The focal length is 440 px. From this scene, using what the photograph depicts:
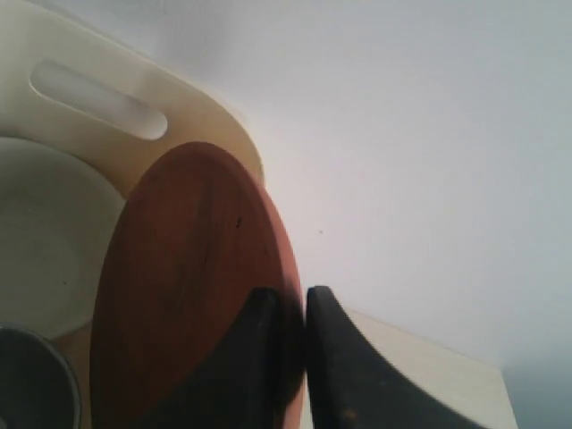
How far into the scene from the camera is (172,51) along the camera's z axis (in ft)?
0.794

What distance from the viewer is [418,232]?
0.345 m

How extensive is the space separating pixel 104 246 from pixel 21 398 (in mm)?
100

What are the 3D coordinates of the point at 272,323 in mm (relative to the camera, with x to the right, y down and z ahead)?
(-3, 28, 98)

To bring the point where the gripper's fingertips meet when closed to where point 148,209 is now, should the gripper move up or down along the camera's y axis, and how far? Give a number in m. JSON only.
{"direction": "up", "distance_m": 0.028}

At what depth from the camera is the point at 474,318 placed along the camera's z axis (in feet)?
1.426

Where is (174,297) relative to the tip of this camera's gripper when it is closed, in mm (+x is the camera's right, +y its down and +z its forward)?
(-43, 4, 46)

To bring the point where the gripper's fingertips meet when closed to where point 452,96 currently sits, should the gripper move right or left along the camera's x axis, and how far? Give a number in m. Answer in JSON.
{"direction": "right", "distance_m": 0.097}

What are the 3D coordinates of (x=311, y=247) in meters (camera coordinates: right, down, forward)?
(0.022, 0.041, 0.363)

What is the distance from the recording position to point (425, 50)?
24.0cm

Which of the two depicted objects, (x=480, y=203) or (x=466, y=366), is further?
(x=466, y=366)

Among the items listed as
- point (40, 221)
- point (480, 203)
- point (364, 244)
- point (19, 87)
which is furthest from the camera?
point (364, 244)

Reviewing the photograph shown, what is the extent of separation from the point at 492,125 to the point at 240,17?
0.164 metres

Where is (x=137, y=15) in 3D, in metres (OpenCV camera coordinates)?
(-0.076, -0.094, 0.229)

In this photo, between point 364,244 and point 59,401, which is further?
point 364,244

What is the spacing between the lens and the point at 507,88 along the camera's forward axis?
0.255 metres

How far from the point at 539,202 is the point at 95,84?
30.3 cm

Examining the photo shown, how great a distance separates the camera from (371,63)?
0.246m

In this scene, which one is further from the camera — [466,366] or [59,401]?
[466,366]

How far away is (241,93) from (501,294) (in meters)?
0.304

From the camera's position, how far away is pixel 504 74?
0.817ft

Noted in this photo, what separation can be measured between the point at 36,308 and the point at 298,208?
0.179 m

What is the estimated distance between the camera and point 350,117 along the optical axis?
271 millimetres

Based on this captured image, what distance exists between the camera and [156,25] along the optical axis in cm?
23.2

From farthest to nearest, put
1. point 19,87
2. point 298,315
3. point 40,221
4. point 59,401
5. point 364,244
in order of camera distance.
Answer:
point 364,244 > point 40,221 > point 19,87 > point 59,401 > point 298,315

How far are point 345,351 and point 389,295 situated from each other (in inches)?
13.57

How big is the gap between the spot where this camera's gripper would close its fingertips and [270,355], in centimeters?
2.7
